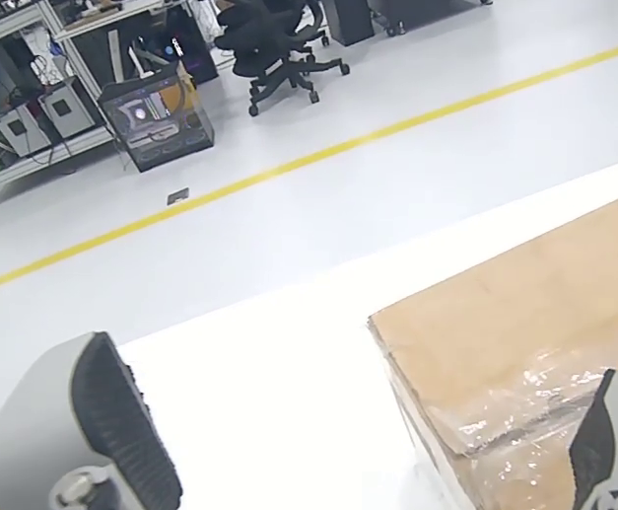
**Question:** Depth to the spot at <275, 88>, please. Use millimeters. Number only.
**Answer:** 3100

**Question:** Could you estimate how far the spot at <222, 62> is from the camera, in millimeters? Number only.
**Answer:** 4151

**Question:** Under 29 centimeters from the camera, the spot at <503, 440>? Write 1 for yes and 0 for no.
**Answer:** 1

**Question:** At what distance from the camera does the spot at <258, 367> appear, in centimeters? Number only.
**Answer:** 52.8

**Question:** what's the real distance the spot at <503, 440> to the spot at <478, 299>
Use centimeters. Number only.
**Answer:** 9.7

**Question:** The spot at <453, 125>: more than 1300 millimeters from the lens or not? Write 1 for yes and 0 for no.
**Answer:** 1

